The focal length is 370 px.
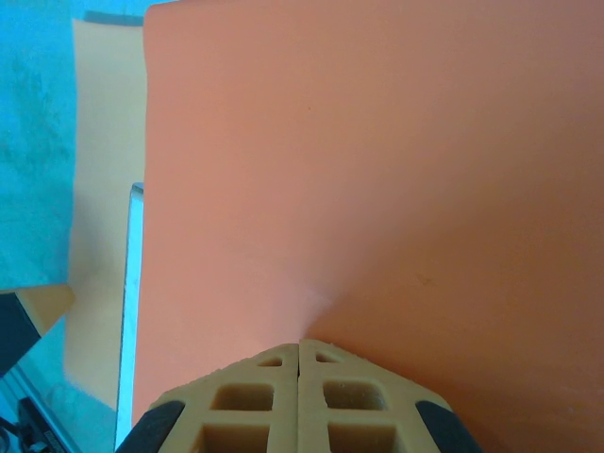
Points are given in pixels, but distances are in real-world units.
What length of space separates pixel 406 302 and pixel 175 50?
9.0 centimetres

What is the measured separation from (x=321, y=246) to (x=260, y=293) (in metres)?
0.023

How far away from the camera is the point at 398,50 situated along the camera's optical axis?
0.070m

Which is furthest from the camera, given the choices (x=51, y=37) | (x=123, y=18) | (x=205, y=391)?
(x=51, y=37)

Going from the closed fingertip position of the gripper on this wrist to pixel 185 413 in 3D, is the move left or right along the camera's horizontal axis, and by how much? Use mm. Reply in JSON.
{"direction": "left", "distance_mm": 19}

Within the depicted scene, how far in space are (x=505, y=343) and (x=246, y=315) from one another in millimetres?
62

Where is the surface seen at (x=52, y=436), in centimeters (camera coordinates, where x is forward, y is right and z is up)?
(41.7, -28.0, -24.0)

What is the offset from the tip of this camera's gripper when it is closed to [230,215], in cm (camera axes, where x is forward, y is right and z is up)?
(0.5, -1.9, 3.6)

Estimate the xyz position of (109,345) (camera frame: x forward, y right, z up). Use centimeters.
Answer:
(31.3, -16.2, -10.3)

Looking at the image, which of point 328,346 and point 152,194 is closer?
point 328,346

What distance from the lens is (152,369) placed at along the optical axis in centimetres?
13.0

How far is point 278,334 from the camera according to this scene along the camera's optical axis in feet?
0.312

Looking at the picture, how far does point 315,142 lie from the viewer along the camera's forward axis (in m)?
0.082

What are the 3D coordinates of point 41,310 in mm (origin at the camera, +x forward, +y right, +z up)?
(262, -183, -62)

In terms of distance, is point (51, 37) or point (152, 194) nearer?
point (152, 194)

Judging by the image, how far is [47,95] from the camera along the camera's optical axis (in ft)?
1.082

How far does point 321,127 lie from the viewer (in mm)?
81

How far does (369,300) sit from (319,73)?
0.050m

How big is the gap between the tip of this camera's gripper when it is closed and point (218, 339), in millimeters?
28

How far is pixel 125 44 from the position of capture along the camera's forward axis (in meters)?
0.247

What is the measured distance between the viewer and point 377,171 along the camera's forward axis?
0.075 m

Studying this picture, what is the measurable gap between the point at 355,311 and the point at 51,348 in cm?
43.6

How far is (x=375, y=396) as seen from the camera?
0.071m

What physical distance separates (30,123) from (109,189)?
16.0cm

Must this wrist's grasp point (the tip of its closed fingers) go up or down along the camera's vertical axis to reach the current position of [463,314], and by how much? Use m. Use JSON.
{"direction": "up", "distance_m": 0.017}

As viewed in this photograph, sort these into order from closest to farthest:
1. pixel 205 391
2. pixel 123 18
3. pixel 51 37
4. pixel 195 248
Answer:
pixel 205 391 → pixel 195 248 → pixel 123 18 → pixel 51 37

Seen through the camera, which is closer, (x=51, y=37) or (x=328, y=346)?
(x=328, y=346)
